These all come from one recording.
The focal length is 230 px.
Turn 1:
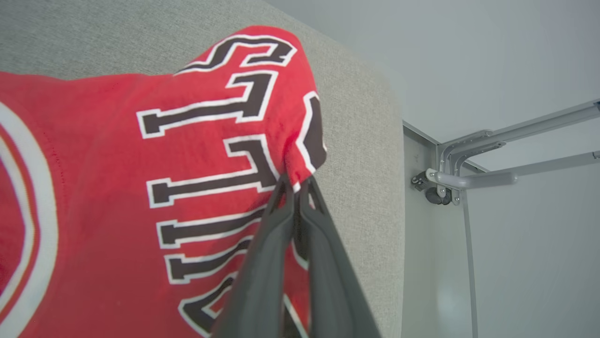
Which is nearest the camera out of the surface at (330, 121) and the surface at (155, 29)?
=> I'd say the surface at (155, 29).
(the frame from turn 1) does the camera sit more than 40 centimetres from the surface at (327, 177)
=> no
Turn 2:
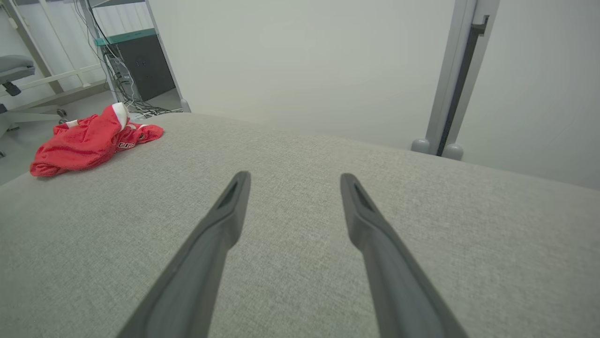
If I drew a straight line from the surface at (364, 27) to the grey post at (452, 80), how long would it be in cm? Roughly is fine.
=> My estimate is 22 centimetres.
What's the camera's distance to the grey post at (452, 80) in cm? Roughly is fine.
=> Depth: 46 centimetres.
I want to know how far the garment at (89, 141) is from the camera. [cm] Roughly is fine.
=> Its depth is about 34 centimetres.
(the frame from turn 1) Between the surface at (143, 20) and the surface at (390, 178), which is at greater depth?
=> The more distant is the surface at (390, 178).
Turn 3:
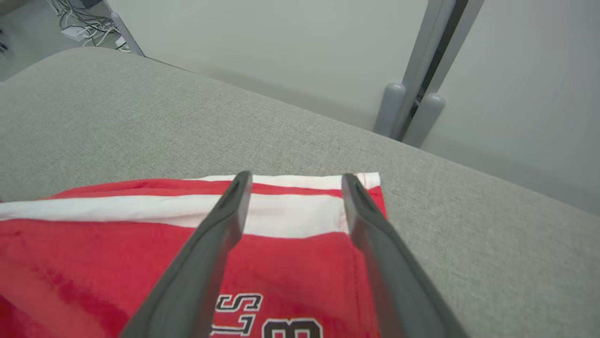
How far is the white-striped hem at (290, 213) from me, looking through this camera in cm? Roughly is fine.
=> About 17 centimetres from the camera.
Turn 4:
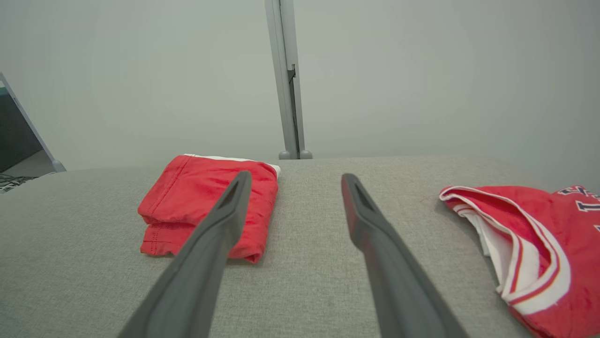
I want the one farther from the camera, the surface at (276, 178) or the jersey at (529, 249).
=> The surface at (276, 178), I'd say.
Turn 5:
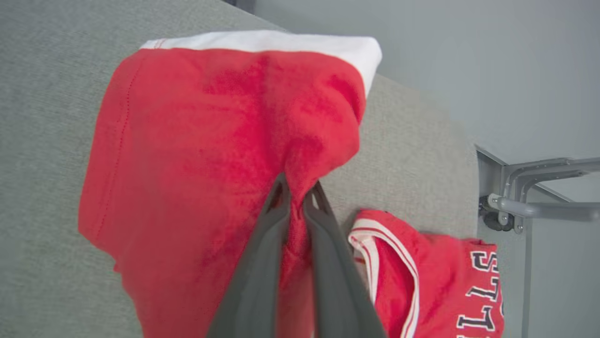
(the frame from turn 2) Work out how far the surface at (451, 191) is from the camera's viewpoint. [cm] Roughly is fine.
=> About 23 centimetres.
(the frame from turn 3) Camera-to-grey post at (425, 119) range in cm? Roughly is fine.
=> Roughly 44 centimetres.
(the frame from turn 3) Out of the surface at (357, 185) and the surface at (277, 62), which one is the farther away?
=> The surface at (277, 62) is the more distant one.
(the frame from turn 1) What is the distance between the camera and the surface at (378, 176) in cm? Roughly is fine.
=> The surface at (378, 176) sits about 28 centimetres away.
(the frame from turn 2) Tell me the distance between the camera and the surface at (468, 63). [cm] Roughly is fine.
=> It's 44 centimetres away.
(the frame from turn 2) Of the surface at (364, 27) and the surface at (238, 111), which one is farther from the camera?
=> The surface at (238, 111) is deeper.
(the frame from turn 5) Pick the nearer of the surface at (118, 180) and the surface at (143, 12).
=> The closer one is the surface at (118, 180).
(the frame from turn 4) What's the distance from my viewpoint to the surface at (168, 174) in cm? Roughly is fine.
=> The surface at (168, 174) sits about 30 centimetres away.
